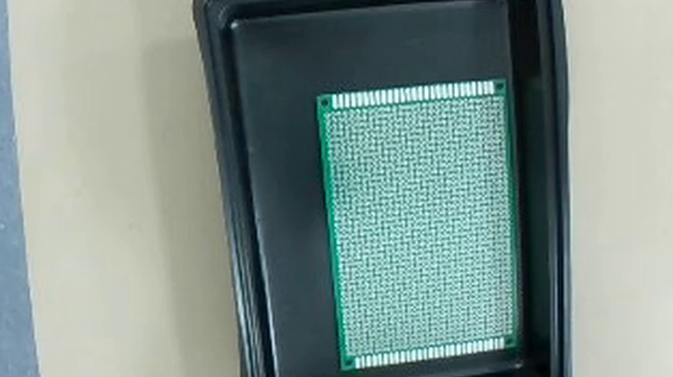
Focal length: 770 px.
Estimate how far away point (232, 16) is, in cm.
28.3
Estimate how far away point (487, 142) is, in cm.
31.1
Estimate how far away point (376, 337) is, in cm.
33.1
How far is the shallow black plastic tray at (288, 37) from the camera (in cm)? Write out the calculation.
Actual span ≈ 13.3 cm
Opposite edges: (229, 220), (567, 178)
Apparent span = √((567 - 229)² + (220 - 178)²) = 341 px
Depth = focal length × actual span / apparent span = 770 × 13.3 / 341 = 30.0 cm
